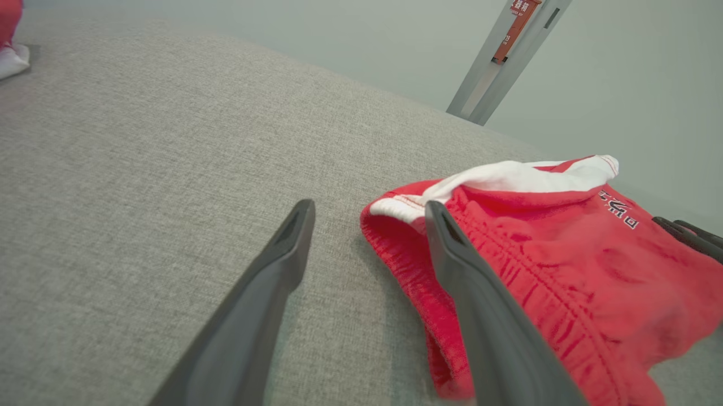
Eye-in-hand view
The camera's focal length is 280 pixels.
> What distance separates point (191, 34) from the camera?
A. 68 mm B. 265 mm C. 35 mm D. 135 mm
B.
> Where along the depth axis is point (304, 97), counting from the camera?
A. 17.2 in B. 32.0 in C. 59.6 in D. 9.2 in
D.
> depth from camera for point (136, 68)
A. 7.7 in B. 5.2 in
A.
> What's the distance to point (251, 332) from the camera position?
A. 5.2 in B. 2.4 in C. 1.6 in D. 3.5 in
B.
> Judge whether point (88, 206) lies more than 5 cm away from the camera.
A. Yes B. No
A.
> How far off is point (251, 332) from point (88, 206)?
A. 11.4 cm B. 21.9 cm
A.
